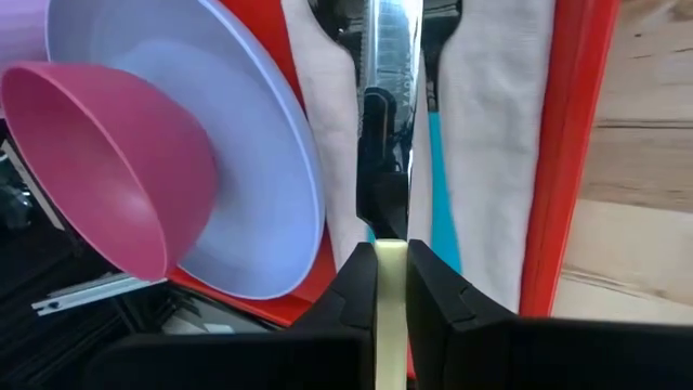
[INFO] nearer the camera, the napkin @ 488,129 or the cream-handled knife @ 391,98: the cream-handled knife
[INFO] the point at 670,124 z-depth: 13.6 cm
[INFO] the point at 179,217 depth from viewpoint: 20.5 cm
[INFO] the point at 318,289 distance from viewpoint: 30.0 cm
